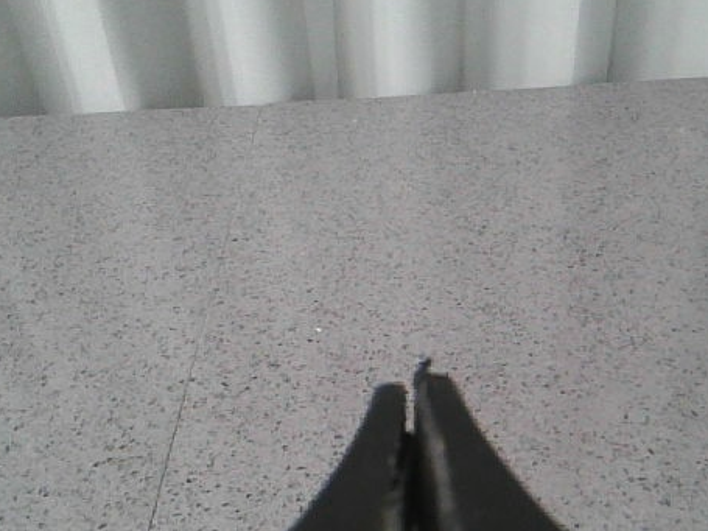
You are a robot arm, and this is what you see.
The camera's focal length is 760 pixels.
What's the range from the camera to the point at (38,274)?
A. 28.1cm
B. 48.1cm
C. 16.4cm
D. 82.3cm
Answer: B
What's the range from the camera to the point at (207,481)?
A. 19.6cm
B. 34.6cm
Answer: B
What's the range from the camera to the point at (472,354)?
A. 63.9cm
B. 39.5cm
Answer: B
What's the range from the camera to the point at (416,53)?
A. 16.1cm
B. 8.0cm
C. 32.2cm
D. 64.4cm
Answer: D
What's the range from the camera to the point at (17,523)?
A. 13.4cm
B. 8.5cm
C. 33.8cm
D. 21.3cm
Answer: C
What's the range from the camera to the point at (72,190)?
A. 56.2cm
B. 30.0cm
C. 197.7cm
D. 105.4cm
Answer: A
